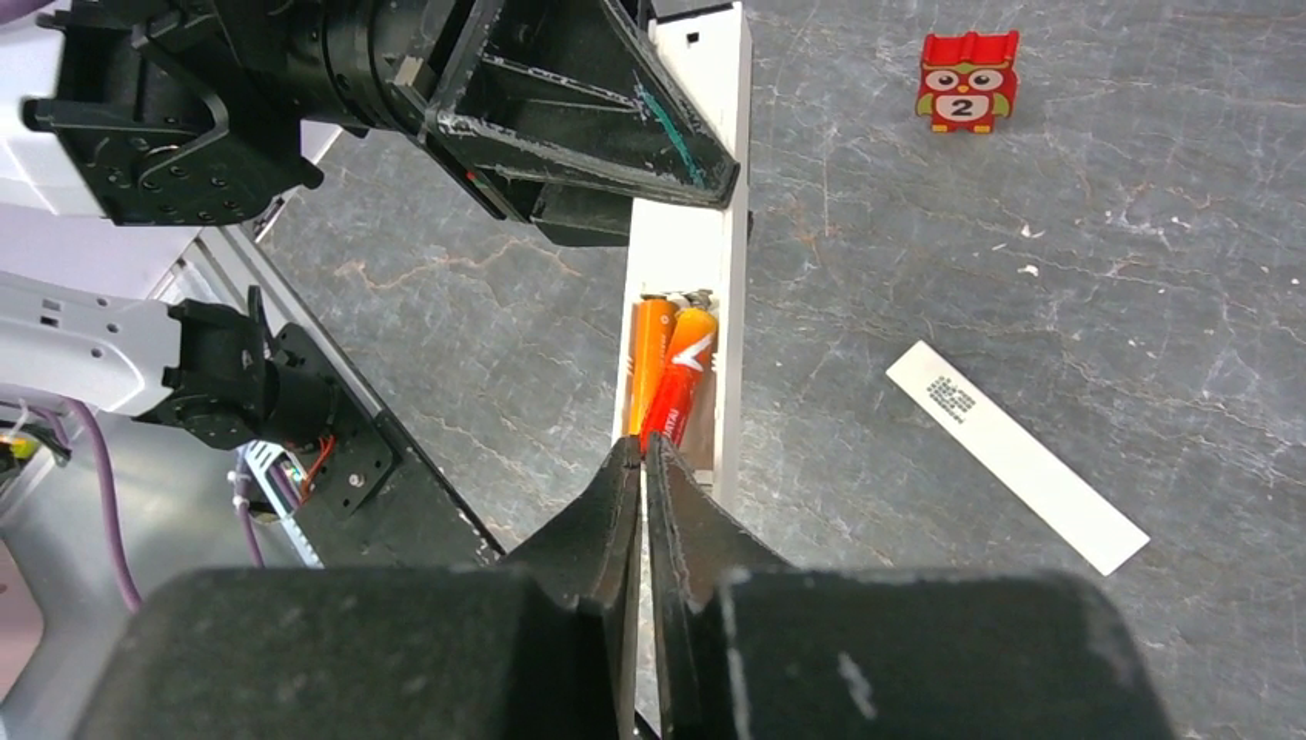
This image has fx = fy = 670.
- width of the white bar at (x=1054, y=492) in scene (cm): 2.8
